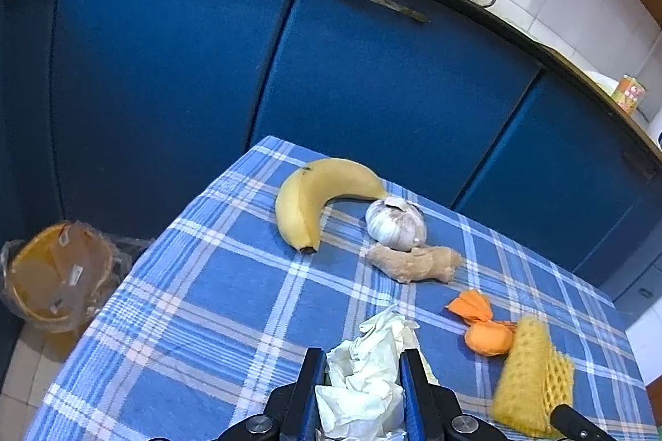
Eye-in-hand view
Q: If the ginger root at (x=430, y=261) rolls and bumps the banana, does the banana get pushed left or right as the camera sees it?
A: Left.
Q: If you pan a magnifier downward starting at the photo's top edge, which of the ginger root or the white tissue does it pass over first?
A: The ginger root.
Q: If the ginger root is going to bump into the banana by moving sideways, it has to move which way in the picture, right or left?
A: Left.
Q: If pixel size alone were used to judge real size, would that method overestimate or underestimate the white tissue relative to the garlic bulb?
A: Overestimate.
Q: If an editor dragged the two together until they overlapped, respecting occlusion by depth, which of the white tissue or the ginger root would stay fully visible?
A: The white tissue.
